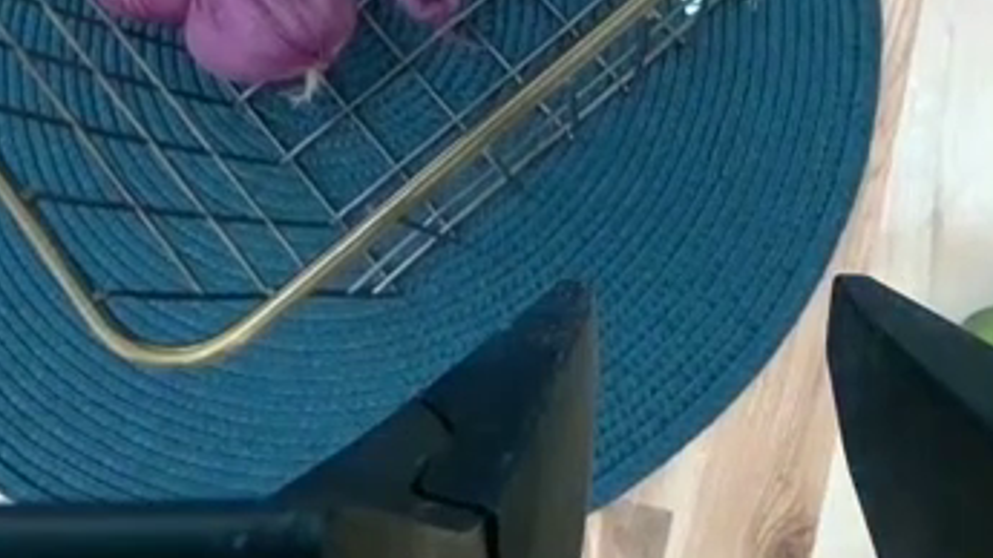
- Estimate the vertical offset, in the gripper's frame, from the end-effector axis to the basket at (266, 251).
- 8.2 cm down
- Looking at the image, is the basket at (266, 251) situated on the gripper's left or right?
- left
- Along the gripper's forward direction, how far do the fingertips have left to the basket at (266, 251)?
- 18.8 cm
